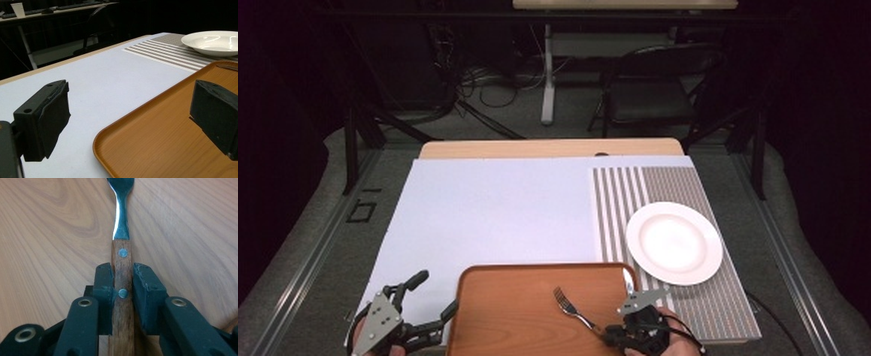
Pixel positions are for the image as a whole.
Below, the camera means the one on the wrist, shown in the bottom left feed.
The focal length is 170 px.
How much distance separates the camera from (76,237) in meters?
0.135

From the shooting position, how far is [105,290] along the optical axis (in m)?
0.071

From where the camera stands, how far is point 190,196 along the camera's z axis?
127 millimetres

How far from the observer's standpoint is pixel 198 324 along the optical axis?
0.057 metres

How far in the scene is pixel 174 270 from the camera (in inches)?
4.45

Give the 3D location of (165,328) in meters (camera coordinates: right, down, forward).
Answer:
(0.019, 0.025, 0.069)

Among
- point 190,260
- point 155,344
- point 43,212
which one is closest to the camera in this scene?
point 155,344

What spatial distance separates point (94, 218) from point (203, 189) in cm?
8.5

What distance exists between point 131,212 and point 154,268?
0.049 metres

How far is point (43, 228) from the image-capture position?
0.477 ft

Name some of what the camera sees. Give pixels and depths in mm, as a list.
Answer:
- tray [29, 232]: 147 mm

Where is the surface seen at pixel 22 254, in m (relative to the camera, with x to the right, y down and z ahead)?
(-0.086, -0.012, 0.142)

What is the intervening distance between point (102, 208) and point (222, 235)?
90 millimetres

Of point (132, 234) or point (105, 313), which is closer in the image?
point (105, 313)

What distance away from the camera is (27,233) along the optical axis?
14.8 cm

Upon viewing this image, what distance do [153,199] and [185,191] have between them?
0.079 feet

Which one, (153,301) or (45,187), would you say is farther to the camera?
(45,187)

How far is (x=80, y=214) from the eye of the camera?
14.1cm
